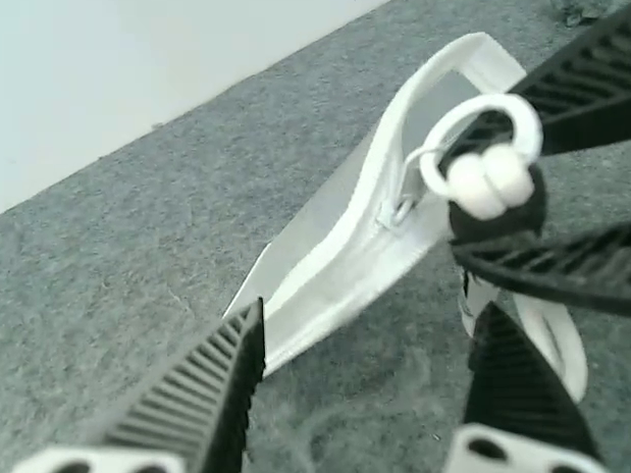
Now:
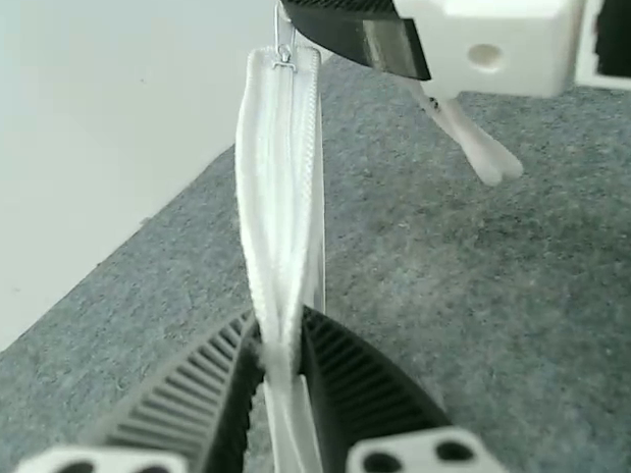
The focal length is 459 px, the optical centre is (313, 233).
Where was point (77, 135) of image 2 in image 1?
[108, 17]
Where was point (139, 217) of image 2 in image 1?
[151, 121]
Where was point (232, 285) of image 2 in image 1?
[237, 213]
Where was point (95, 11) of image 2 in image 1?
out of view
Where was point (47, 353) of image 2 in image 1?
[34, 233]
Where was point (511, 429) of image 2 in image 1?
hidden
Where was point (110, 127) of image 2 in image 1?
[142, 18]
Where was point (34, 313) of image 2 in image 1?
[25, 191]
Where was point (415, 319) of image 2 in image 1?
[412, 289]
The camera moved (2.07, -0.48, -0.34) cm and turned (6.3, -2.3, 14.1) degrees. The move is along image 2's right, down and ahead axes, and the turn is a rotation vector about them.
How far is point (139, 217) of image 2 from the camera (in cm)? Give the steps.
Same point in image 1: (151, 121)
Lens distortion: small
Without the rotation = (151, 121) rotated by (-6.3, 2.3, -14.1) degrees = (158, 213)
Disparity in x = 158 - 139 = 19 px
Pixels from centre = 158 - 313 = -155 px
Depth = (focal length * move right - pixels from centre * move ahead) / disparity = (459 * 2.07 - (-155) * (-0.34)) / 19 = (950.13 - 52.7) / 19 = 897.43 / 19 = 47.2 cm
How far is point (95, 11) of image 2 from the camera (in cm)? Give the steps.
Same point in image 1: out of view, so can't triangulate
Depth ~ 39.9 cm
